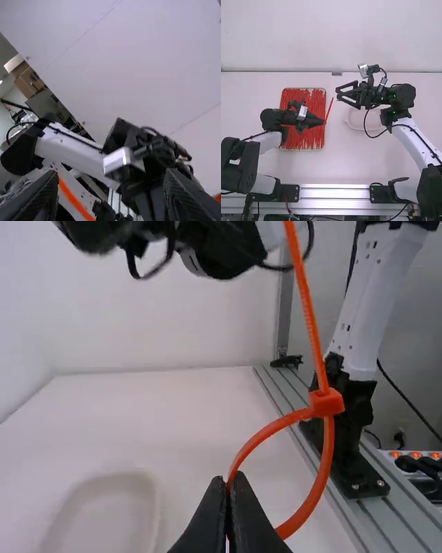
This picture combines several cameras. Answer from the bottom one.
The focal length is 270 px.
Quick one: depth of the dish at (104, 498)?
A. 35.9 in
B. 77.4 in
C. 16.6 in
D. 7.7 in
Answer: C
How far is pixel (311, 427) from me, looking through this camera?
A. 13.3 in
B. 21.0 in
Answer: B
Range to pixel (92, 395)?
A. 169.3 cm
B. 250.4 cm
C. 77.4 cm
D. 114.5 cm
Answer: C
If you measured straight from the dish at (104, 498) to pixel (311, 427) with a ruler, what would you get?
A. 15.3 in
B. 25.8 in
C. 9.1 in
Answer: A
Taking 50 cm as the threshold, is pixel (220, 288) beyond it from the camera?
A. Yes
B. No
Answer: A
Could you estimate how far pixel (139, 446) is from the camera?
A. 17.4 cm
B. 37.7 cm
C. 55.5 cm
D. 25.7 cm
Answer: C
